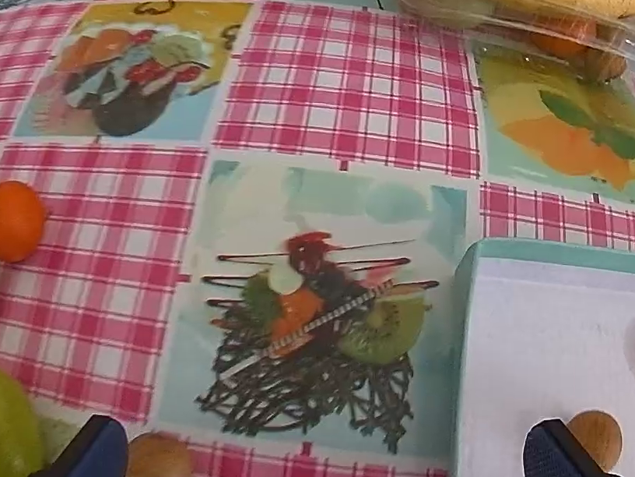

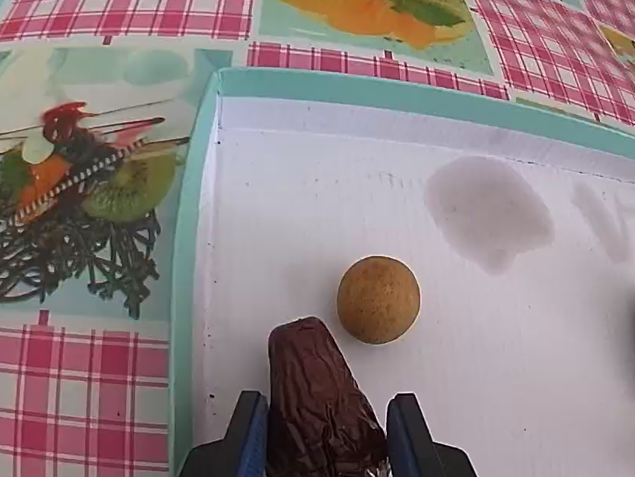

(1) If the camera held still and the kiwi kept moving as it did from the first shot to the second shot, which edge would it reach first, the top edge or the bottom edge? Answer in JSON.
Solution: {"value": "the top edge"}
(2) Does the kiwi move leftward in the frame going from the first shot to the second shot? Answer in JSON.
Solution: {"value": "yes"}
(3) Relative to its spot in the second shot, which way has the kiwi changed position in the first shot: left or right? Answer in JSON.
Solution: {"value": "right"}
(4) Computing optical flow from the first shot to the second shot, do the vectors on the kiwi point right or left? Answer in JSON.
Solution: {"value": "left"}
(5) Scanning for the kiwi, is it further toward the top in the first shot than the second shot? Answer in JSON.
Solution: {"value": "no"}
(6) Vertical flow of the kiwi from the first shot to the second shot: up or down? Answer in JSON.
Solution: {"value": "up"}
